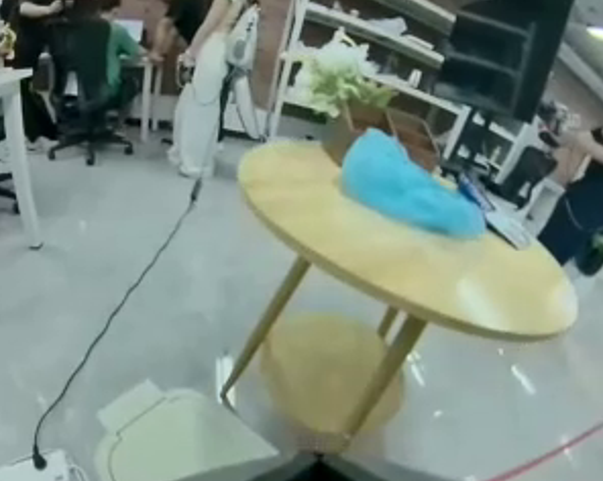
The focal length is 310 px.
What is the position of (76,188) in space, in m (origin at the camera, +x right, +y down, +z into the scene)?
(-1.407, -0.376, 1.730)

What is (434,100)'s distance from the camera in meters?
3.133

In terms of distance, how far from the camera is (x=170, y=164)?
236.8 centimetres

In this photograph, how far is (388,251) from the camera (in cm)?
32.6

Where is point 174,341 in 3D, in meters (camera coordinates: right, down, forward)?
(-0.442, 0.334, 0.973)

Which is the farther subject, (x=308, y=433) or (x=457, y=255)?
(x=308, y=433)

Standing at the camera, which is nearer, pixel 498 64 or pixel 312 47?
pixel 498 64

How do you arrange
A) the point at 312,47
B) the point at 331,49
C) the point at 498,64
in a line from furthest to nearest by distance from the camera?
1. the point at 312,47
2. the point at 498,64
3. the point at 331,49

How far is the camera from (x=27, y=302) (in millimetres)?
927

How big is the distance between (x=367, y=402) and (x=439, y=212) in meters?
0.342

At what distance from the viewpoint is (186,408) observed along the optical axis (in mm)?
408

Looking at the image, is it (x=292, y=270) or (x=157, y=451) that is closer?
(x=157, y=451)

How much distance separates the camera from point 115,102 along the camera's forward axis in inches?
82.89

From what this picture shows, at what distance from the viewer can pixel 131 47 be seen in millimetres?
2115

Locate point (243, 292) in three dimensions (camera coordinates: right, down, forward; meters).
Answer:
(-0.248, 0.216, 1.280)

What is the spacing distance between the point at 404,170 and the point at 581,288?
3.776 meters

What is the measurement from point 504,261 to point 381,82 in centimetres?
309.3

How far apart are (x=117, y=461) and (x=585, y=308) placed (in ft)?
11.548

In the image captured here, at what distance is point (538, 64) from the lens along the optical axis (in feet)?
3.800

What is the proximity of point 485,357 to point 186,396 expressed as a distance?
1406 mm

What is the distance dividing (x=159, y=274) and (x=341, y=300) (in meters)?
0.821

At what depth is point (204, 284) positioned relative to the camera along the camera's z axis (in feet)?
4.159

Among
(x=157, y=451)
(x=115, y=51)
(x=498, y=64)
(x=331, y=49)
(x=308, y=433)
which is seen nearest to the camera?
(x=157, y=451)
